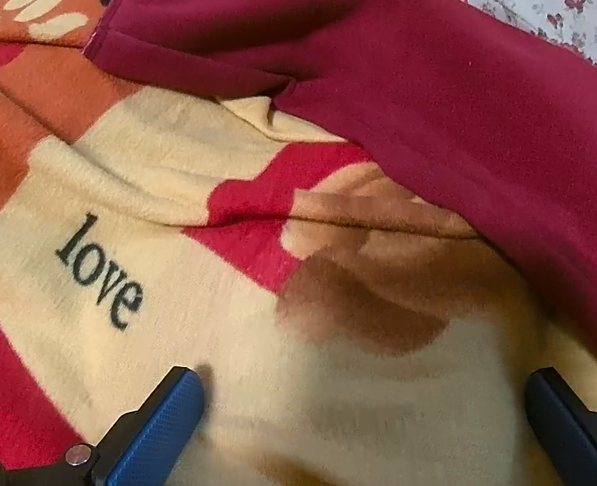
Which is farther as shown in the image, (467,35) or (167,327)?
(467,35)

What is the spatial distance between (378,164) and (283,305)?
0.283 ft

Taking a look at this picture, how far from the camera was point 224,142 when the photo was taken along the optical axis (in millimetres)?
188

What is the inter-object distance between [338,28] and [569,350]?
0.203 m

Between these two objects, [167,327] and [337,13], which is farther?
[337,13]

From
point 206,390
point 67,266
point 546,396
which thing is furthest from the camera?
point 67,266

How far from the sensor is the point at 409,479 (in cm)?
7.6

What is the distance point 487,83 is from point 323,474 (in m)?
0.156

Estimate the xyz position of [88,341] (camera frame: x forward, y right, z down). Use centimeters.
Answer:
(12.8, -8.0, 3.5)

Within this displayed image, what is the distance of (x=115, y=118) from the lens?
0.548 ft

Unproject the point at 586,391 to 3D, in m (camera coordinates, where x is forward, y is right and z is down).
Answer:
(0.087, 0.085, 0.045)

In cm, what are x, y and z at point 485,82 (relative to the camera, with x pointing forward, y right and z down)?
(14.1, 7.6, -7.0)

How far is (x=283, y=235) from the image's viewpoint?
0.147 metres

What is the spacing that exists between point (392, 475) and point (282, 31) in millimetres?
213

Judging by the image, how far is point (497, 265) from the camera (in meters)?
0.118

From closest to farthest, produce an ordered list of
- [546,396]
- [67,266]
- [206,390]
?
1. [546,396]
2. [206,390]
3. [67,266]

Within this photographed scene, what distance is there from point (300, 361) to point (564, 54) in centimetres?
17.5

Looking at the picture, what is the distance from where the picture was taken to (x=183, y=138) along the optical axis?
17.7cm

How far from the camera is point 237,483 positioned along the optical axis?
84 mm

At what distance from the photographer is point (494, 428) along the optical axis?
83 mm

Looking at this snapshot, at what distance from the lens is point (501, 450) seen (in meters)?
0.079

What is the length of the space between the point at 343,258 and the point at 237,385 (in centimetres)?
5.7

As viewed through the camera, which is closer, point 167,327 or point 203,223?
point 167,327
